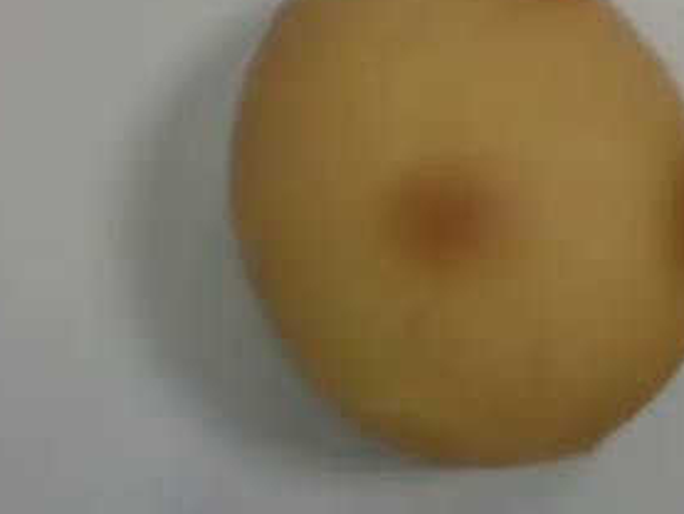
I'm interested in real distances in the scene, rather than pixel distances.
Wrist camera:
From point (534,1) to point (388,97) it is 2.2 cm.
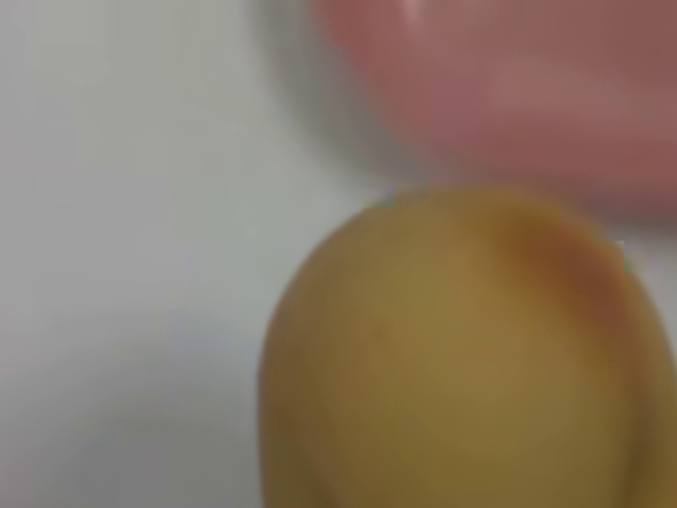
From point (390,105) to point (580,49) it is 4.0 cm.
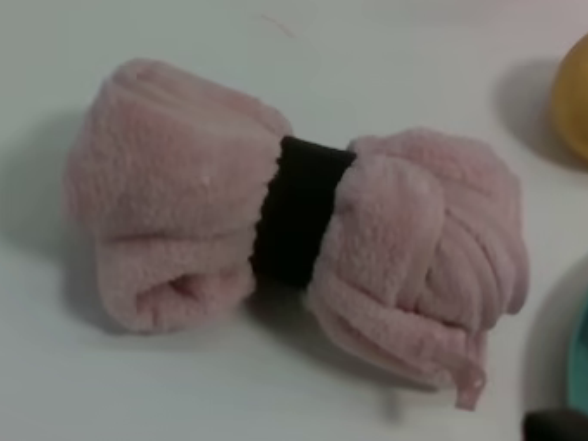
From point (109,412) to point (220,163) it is 10.9 cm.
